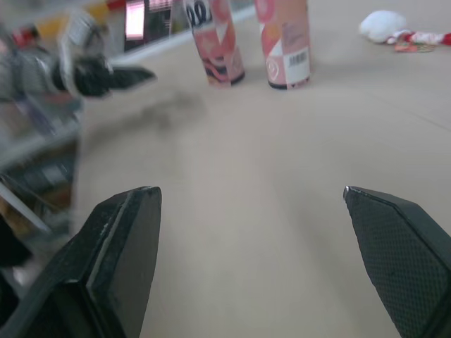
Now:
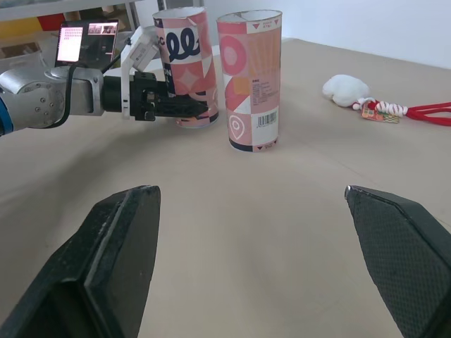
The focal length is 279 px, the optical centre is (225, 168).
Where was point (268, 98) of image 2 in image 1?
[296, 40]
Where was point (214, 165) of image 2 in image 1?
[254, 102]
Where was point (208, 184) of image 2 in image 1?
[247, 115]
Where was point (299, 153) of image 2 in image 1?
[327, 86]
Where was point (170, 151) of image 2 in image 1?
[219, 95]
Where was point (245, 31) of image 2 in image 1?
out of view
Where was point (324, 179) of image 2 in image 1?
[345, 104]
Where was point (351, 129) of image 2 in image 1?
[382, 62]
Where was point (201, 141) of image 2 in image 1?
[245, 85]
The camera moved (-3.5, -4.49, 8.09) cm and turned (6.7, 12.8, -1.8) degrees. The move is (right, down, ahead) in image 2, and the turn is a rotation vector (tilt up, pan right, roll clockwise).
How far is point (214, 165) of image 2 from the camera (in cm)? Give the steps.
Match in image 1: (254, 102)
Lens distortion: small
Corrected for the turn = (254, 102) rotated by (-6.7, -12.8, 1.8) degrees = (193, 136)
Disparity in y = 136 - 165 = -29 px
Pixels from centre = 136 - 168 = -32 px
Depth = (focal length * move down - pixels from centre * move ahead) / disparity = (279 * (-4.49) - (-32) * 8.09) / (-29) = (-1252.71 - (-258.88)) / (-29) = -993.83 / (-29) = 34.3 cm
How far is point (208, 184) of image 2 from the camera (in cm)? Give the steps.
Match in image 1: (247, 115)
Lens distortion: small
Corrected for the turn = (247, 115) rotated by (-6.7, -12.8, 1.8) degrees = (186, 148)
Disparity in y = 148 - 184 = -36 px
Pixels from centre = 148 - 168 = -20 px
Depth = (focal length * move down - pixels from centre * move ahead) / disparity = (279 * (-4.49) - (-20) * 8.09) / (-36) = (-1252.71 - (-161.8)) / (-36) = -1090.91 / (-36) = 30.3 cm
